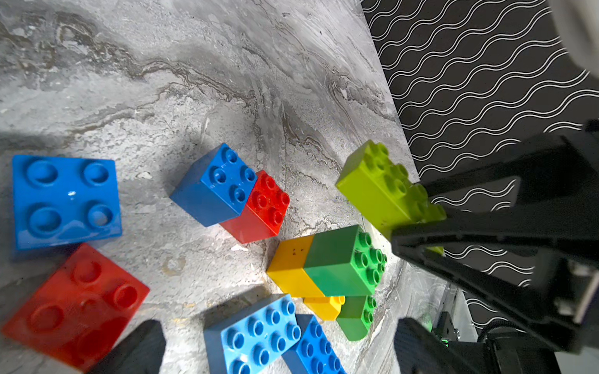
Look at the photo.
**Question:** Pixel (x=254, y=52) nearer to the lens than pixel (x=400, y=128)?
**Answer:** yep

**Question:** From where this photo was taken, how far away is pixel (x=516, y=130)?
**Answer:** In camera coordinates, pixel (x=516, y=130) has a depth of 59.3 cm.

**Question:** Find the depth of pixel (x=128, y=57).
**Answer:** Looking through the camera, pixel (x=128, y=57) is about 16.4 cm away.

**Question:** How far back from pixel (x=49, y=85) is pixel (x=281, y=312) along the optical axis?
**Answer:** The difference in camera distance, pixel (x=281, y=312) minus pixel (x=49, y=85), is 5.8 cm.

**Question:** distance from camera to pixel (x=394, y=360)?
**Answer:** The camera is separated from pixel (x=394, y=360) by 33.1 cm.

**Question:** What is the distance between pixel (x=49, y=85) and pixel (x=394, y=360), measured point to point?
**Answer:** The distance separating pixel (x=49, y=85) and pixel (x=394, y=360) is roughly 40.8 cm.

